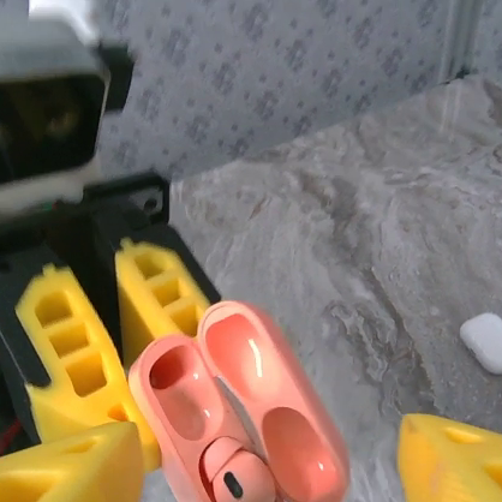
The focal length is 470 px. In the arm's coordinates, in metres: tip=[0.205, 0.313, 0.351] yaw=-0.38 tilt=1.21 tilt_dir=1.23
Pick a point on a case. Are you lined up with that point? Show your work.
Case: at (168, 381)
Going straight down, the gripper lands at: (286, 497)
Gap right in the picture ≈ -0.031 m
Gap up in the picture ≈ 0.030 m
Picture right, in the arm's axes = (cos(yaw), sin(yaw)) = (cos(-0.38), sin(-0.38)) = (0.929, -0.371)
Picture up, in the arm's axes = (-sin(yaw), cos(yaw)) = (0.371, 0.929)
Move = gap right × picture right + gap up × picture up = -0.031 × (0.929, -0.371) + 0.030 × (0.371, 0.929) = (-0.018, 0.039) m
Target = tip + move = (0.205, 0.313) + (-0.018, 0.039) = (0.187, 0.352) m
Length of the move = √((-0.018)² + 0.039²) = 0.043 m
Lined up (within 0.02 m)? 0.043 ≥ 0.02, so no
